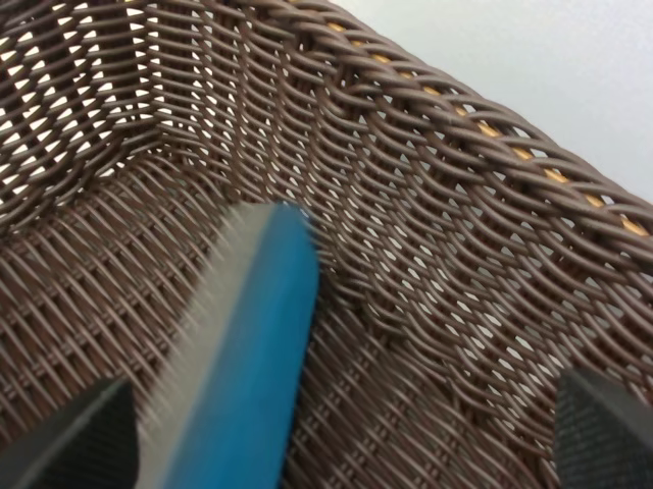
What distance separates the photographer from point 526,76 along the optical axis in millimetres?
317

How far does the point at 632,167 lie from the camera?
0.301 meters

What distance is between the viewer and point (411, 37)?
348 millimetres

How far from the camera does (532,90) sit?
0.318m

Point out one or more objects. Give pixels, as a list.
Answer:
- basket (429, 254)
- teal-blue flat block (250, 358)
